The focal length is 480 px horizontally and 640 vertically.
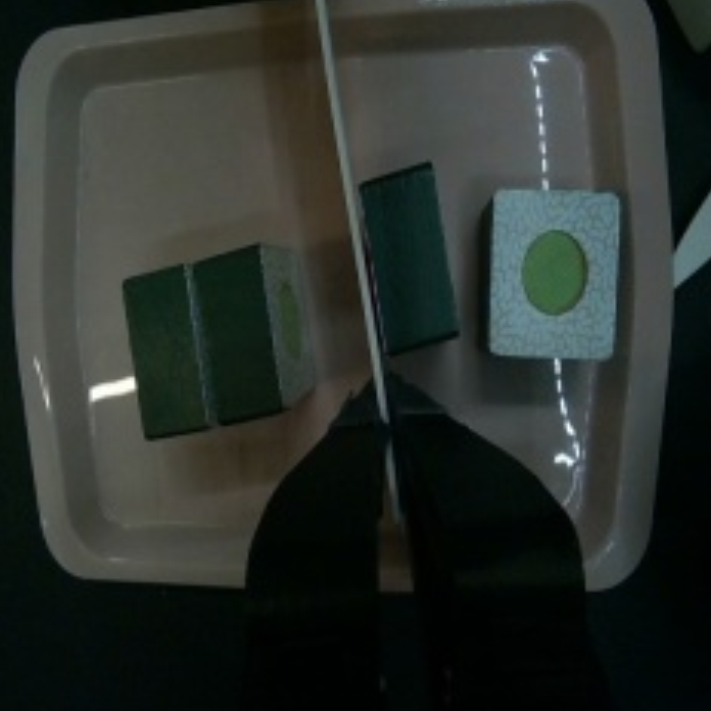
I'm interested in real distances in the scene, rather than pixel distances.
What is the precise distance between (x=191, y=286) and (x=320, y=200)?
57 mm

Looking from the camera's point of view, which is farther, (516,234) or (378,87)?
(378,87)

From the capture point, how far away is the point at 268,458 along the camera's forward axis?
7.28 inches

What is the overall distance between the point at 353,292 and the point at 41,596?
0.16 metres

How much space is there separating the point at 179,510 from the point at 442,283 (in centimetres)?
12.5

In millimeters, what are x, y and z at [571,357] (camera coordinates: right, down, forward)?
(66, 0, 145)

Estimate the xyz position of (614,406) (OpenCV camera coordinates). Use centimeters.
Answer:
(8.9, 1.3, 16.2)

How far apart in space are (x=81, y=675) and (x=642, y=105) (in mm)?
267

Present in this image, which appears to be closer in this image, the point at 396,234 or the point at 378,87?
the point at 396,234

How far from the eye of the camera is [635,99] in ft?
0.51

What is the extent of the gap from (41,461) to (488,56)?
20.3 cm

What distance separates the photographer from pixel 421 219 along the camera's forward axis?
13.7 centimetres

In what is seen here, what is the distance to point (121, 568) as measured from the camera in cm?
18.5

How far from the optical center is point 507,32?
0.551 feet

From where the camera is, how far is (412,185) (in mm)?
137

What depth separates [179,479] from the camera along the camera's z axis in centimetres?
19.0

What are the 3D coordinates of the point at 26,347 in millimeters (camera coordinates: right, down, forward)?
(-126, -2, 185)

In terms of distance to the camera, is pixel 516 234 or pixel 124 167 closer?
pixel 516 234

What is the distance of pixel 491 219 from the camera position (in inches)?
5.86

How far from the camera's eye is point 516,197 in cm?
14.5

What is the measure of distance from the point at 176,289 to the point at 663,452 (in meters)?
0.17
